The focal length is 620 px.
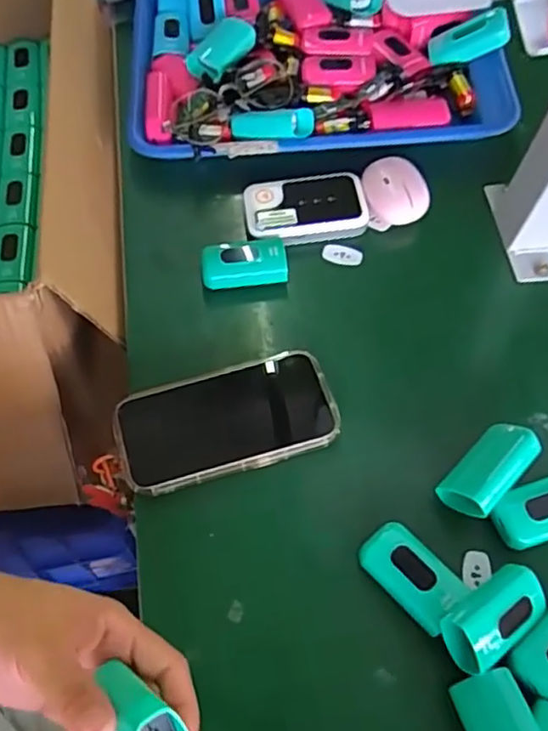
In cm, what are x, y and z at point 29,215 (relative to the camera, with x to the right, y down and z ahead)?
(-22.3, -13.4, 56.3)

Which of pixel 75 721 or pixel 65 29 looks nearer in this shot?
pixel 75 721

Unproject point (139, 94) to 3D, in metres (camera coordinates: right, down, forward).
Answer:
(-0.125, -0.245, 0.589)

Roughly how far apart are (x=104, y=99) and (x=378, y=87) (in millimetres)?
245

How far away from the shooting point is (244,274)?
498mm

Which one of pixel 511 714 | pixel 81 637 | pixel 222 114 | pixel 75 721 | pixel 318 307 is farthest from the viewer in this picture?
pixel 222 114

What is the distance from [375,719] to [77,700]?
187 millimetres

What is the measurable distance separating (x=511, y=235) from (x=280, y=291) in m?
0.182

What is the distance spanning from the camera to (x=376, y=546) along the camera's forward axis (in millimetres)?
387

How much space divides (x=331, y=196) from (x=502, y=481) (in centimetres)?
26.9

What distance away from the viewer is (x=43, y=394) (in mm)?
456

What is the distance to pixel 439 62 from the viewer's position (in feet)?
1.985

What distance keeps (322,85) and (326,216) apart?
153mm

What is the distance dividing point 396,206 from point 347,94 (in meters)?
0.137

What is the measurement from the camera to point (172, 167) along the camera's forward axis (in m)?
0.559

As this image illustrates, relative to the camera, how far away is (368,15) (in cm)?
64.4

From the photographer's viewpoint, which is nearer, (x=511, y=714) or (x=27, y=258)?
(x=511, y=714)

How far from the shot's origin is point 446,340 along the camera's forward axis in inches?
21.48

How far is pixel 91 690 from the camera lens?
25.4 cm

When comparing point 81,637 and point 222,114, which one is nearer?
point 81,637

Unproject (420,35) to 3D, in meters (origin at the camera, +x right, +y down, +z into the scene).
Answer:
(0.132, -0.301, 0.621)

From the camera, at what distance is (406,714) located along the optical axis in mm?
351

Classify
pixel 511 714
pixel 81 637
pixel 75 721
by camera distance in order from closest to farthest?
pixel 75 721, pixel 81 637, pixel 511 714
